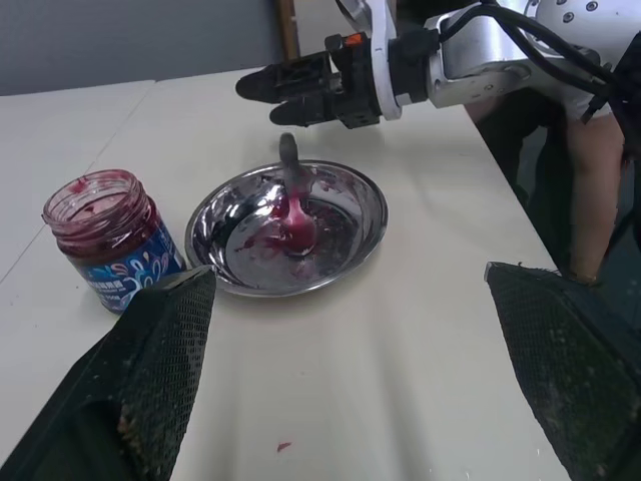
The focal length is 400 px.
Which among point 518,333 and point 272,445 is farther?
point 272,445

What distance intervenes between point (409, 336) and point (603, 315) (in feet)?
0.52

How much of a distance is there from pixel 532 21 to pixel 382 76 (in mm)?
93

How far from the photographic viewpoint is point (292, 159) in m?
0.30

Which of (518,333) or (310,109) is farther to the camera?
(310,109)

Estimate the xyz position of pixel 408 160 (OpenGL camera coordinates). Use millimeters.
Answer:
(77, 73, -345)

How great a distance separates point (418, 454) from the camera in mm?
177

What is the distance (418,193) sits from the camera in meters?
0.31

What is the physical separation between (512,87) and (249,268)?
0.22 m

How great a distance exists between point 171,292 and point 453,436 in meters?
0.16

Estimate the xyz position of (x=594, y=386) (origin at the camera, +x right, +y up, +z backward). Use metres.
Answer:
(0.045, -0.023, -0.063)

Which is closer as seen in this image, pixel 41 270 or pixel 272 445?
pixel 272 445

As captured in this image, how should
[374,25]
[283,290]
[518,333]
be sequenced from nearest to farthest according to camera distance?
[518,333] < [283,290] < [374,25]

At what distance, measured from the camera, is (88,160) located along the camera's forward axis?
417 mm

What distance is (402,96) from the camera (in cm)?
28.1

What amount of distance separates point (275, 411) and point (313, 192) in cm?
16.4

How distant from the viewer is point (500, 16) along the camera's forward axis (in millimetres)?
229

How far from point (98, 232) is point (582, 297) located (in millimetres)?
213

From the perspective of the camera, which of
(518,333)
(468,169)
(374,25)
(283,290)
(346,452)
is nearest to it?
(518,333)

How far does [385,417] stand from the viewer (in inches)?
7.52

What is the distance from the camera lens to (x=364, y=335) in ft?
0.74

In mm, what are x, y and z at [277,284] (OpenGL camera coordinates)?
(-27, -26, -256)

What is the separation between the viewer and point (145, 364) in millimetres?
63
